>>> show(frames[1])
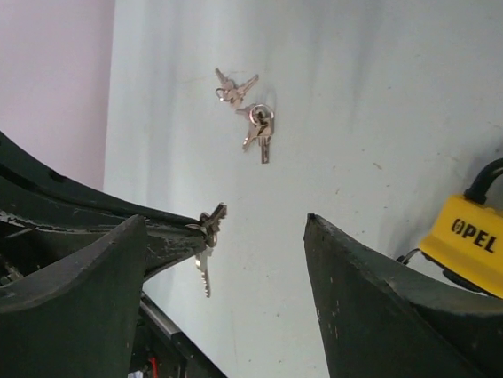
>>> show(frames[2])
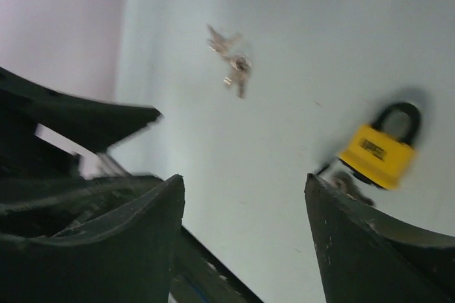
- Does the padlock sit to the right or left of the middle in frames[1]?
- right
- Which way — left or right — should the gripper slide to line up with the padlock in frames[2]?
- right
